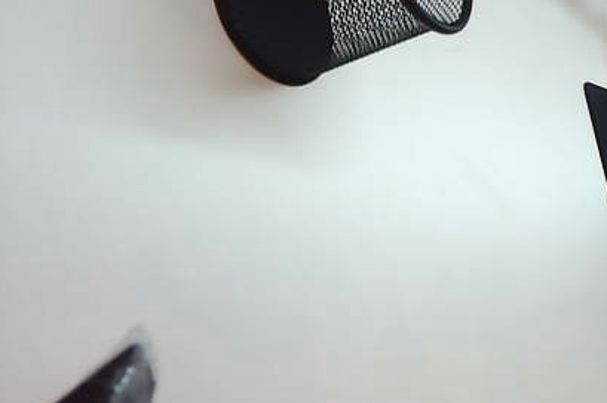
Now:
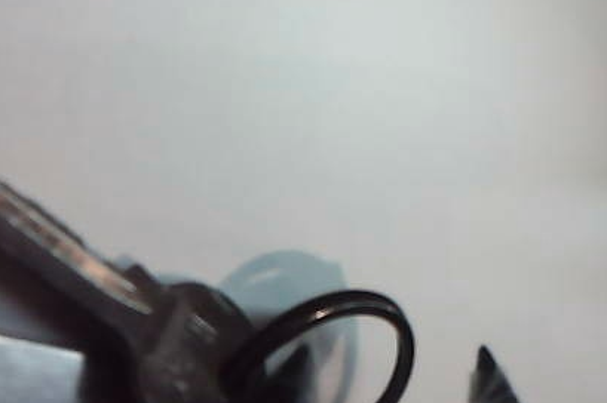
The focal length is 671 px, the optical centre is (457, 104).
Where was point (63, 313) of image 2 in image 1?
out of view
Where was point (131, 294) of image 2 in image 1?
out of view
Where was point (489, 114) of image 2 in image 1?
[29, 20]
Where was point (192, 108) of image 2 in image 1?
out of view
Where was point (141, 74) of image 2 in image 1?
out of view
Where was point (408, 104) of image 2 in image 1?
out of view
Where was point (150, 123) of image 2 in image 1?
out of view
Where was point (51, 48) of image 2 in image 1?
out of view
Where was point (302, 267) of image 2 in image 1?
out of view
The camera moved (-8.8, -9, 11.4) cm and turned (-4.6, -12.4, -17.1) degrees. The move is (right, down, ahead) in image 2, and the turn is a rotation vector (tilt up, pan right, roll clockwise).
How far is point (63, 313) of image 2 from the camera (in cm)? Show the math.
In image 1: out of view, so can't triangulate
Depth: about 8.5 cm
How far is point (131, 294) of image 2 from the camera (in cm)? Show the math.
In image 1: out of view, so can't triangulate
Depth: about 9.2 cm
